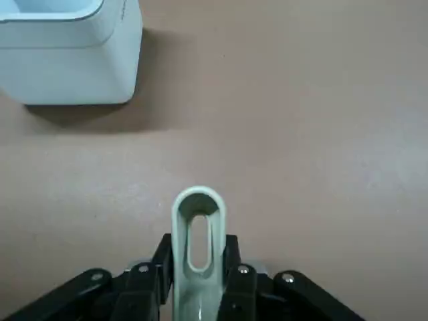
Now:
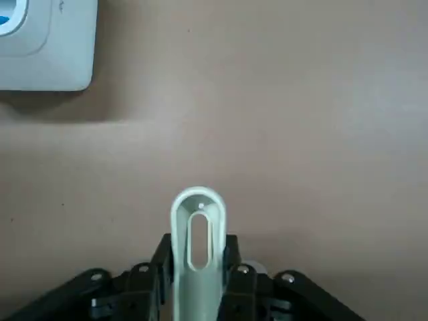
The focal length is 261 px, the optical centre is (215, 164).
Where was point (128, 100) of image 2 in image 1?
[169, 113]
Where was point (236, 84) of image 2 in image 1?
[273, 98]
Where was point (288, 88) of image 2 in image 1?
[323, 101]
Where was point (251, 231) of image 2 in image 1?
[310, 241]
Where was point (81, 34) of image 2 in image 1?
[131, 50]
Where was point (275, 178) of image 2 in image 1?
[327, 183]
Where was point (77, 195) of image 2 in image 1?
[111, 206]
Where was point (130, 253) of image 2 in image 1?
hidden
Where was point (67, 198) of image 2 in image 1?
[99, 210]
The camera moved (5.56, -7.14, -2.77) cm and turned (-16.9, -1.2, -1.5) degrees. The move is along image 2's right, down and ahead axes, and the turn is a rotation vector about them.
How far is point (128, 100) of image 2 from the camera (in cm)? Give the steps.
Match in image 1: (169, 113)
Lens distortion: small
Without the rotation = (169, 113) rotated by (16.9, 1.2, 1.5) degrees = (172, 25)
Disparity in y = 25 - 100 = -75 px
Pixels from centre = 25 - 164 = -139 px
Depth = (focal length · move down - pixels from centre · move ahead) / disparity = (261 · (-7.14) - (-139) · (-2.77)) / (-75) = (-1863.54 - 385.03) / (-75) = -2248.57 / (-75) = 30.0 cm
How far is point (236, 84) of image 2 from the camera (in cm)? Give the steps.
Match in image 1: (273, 98)
Lens distortion: small
Without the rotation = (273, 98) rotated by (16.9, 1.2, 1.5) degrees = (290, 8)
Disparity in y = 8 - 84 = -76 px
Pixels from centre = 8 - 164 = -156 px
Depth = (focal length · move down - pixels from centre · move ahead) / disparity = (261 · (-7.14) - (-156) · (-2.77)) / (-76) = (-1863.54 - 432.12) / (-76) = -2295.66 / (-76) = 30.2 cm
